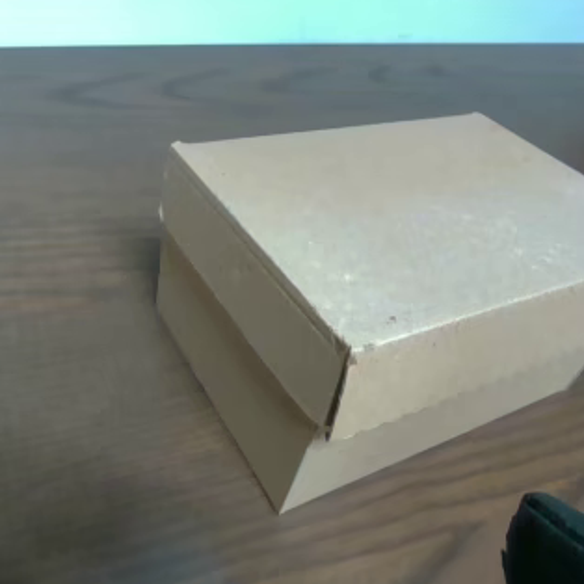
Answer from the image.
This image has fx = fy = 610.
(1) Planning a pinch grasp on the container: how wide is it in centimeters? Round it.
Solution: 21 centimetres.
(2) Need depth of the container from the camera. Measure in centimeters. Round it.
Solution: 23 centimetres.
